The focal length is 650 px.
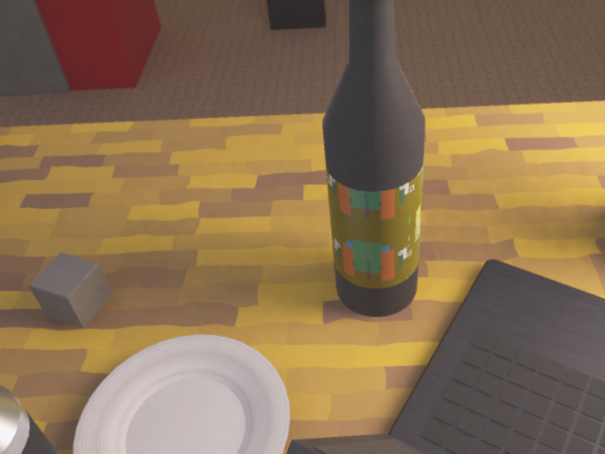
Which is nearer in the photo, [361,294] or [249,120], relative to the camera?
[361,294]

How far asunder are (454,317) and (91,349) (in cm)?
32.2

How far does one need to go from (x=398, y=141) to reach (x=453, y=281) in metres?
0.20

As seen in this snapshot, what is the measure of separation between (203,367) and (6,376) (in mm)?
175

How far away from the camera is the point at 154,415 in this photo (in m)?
0.53

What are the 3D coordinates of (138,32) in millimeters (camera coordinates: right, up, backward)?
(-650, 769, -2597)

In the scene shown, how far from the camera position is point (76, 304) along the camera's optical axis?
1.921 ft

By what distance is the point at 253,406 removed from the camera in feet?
1.70

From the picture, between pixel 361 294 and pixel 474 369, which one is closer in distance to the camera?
pixel 474 369

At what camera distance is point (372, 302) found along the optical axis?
1.859ft

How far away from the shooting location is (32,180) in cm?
76.9

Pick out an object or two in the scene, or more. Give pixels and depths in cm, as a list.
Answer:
- block [71,289]: 57.9 cm

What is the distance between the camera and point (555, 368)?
1.678 ft

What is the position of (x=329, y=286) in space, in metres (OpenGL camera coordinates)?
(0.026, -0.056, -0.611)

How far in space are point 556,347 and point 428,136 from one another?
0.32 m

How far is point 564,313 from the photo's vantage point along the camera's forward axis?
0.55 metres

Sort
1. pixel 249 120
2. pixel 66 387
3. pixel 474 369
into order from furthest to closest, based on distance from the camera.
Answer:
1. pixel 249 120
2. pixel 66 387
3. pixel 474 369

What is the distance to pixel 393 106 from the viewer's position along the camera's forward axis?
442mm
